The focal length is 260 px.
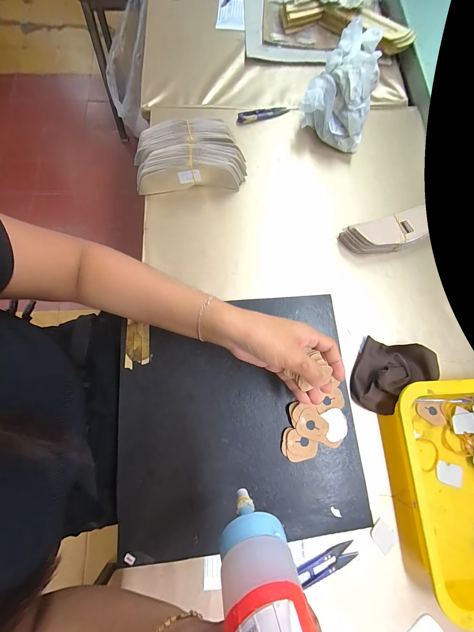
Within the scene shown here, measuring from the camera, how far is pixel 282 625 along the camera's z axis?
0.12 meters

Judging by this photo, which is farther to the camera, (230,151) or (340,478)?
(230,151)

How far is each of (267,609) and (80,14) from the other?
2.12 meters

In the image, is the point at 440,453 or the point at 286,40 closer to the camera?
the point at 440,453

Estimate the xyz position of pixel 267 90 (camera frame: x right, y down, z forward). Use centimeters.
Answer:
(6.0, -45.1, 51.2)

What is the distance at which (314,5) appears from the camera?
0.53 m

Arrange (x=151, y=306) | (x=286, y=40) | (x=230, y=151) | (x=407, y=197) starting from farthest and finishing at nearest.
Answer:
(x=286, y=40) → (x=407, y=197) → (x=230, y=151) → (x=151, y=306)

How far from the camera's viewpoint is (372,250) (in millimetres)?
414

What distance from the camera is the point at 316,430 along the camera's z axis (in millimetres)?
325

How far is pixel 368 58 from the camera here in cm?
42.4

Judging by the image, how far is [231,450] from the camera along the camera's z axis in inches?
12.74

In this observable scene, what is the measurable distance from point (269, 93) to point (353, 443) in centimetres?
63.9

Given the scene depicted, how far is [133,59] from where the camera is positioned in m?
0.67

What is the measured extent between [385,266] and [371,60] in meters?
0.34

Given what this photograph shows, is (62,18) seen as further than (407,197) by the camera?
Yes

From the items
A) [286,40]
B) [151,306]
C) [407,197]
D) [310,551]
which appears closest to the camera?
[151,306]

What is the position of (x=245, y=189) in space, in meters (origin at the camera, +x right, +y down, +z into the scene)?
(0.015, -0.222, 0.449)

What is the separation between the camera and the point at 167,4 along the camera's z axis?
56.1cm

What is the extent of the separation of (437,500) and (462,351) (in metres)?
0.21

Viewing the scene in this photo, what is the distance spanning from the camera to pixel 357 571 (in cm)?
31.4

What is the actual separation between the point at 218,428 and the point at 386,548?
0.840 ft

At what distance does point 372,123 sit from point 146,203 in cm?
44.8

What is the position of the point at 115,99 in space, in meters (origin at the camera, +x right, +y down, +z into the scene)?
(-0.330, -0.588, 0.695)
